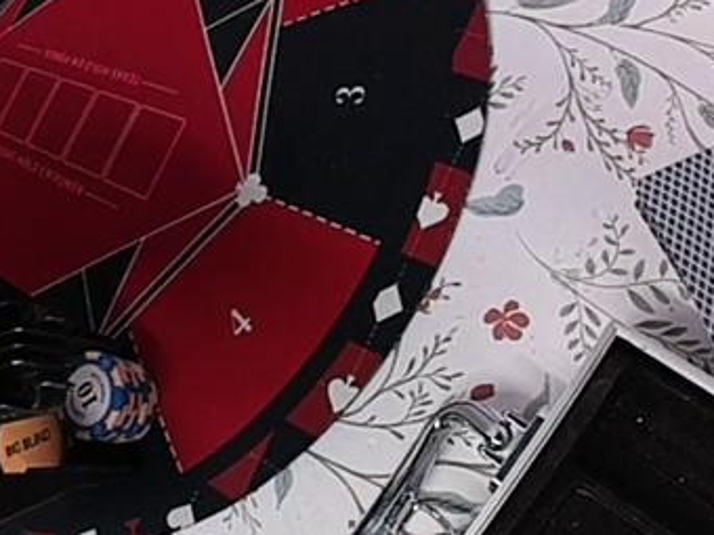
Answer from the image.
Prompt: Check: pixel (626, 212) nearer than 10 cm to camera?
Response: nope

Prompt: Looking at this photo, what's the depth of pixel (628, 110)? I need it in centimetres.
Response: 27.8 cm

Prompt: Estimate the distance between the camera and pixel (439, 401). I need it in centimetres.
Response: 27.6 cm

Prompt: Quick sanity check: pixel (332, 250) more than 43 cm out from the camera?
Response: nope

Prompt: distance camera pixel (612, 3)
I need it in centimetres.
Response: 29.1 cm

Prompt: Depth of pixel (570, 24) from the viewer? I need it in centimetres.
Response: 29.6 cm

Prompt: For this image, determine the depth of pixel (175, 288). I need it in centimetres.
Response: 32.9 cm

